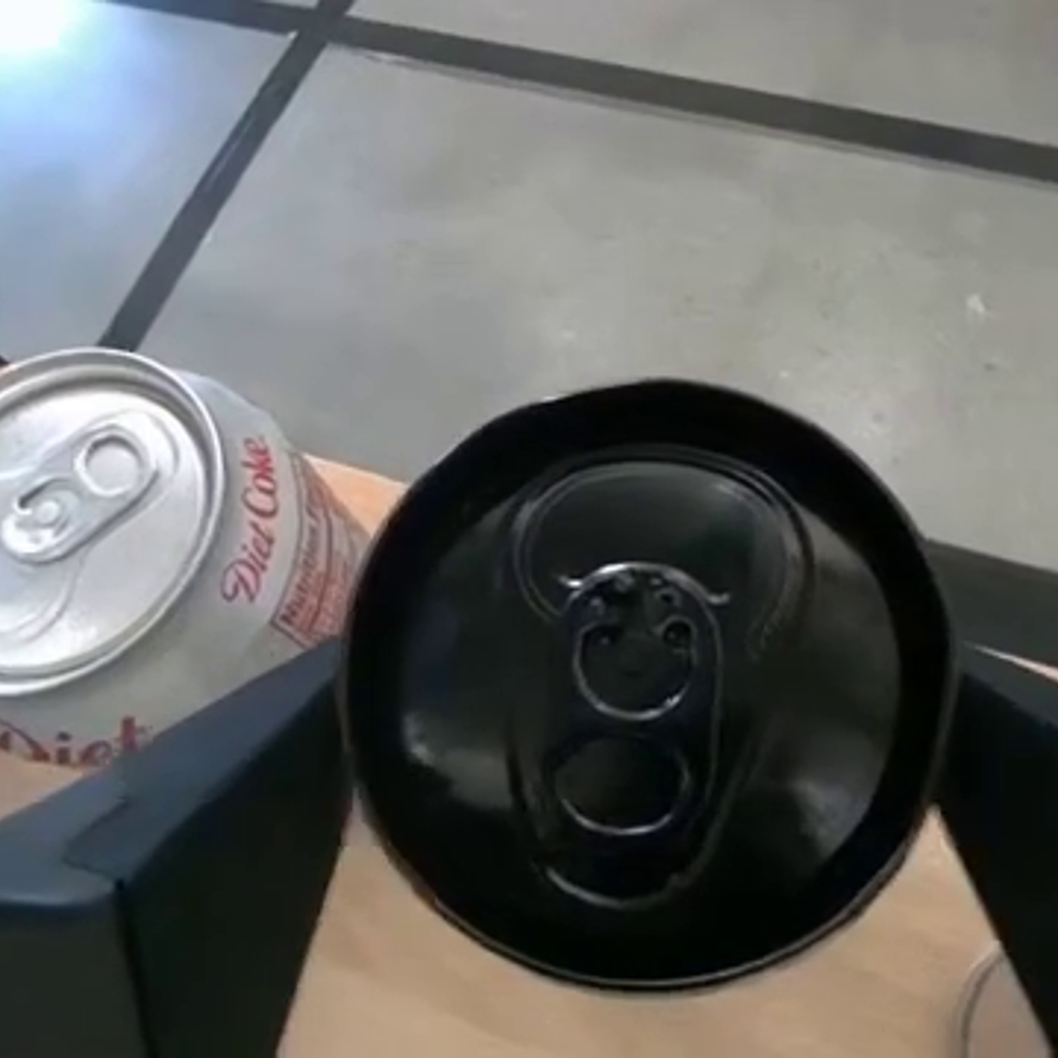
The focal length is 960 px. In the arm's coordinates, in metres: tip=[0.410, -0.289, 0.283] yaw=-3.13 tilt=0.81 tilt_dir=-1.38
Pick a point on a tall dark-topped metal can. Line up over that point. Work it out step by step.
Tall dark-topped metal can: pixel (636, 677)
Spot straight below the gripper: (658, 687)
Offset right in the picture: about 0.000 m
Offset up in the picture: about -0.005 m
Picture right, in the arm's axes = (cos(yaw), sin(yaw)) = (cos(-3.13), sin(-3.13)) = (-1.000, -0.012)
Picture up, in the arm's axes = (-sin(yaw), cos(yaw)) = (0.012, -1.000)
Move = offset right * picture right + offset up * picture up = 0.000 * (-1.000, -0.012) + (-0.005) * (0.012, -1.000) = (0.000, 0.005) m
Target = tip + move = (0.410, -0.289) + (0.000, 0.005) = (0.410, -0.284) m
Distance to move = sqrt(0.000^2 + 0.005^2) = 0.005 m
Lined up already (within 0.02 m)? 0.005 < 0.02, so yes
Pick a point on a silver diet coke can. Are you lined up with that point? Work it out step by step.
Silver diet coke can: pixel (80, 545)
Spot straight below the gripper: (658, 687)
Offset right in the picture: about -0.081 m
Offset up in the picture: about 0.025 m
Picture right, in the arm's axes = (cos(yaw), sin(yaw)) = (cos(-3.13), sin(-3.13)) = (-1.000, -0.012)
Picture up, in the arm's axes = (-sin(yaw), cos(yaw)) = (0.012, -1.000)
Move = offset right * picture right + offset up * picture up = -0.081 * (-1.000, -0.012) + 0.025 * (0.012, -1.000) = (0.081, -0.024) m
Target = tip + move = (0.410, -0.289) + (0.081, -0.024) = (0.491, -0.313) m
Distance to move = sqrt(0.081^2 + (-0.024)^2) = 0.084 m
Lined up (within 0.02 m)? 0.084 >= 0.02, so no
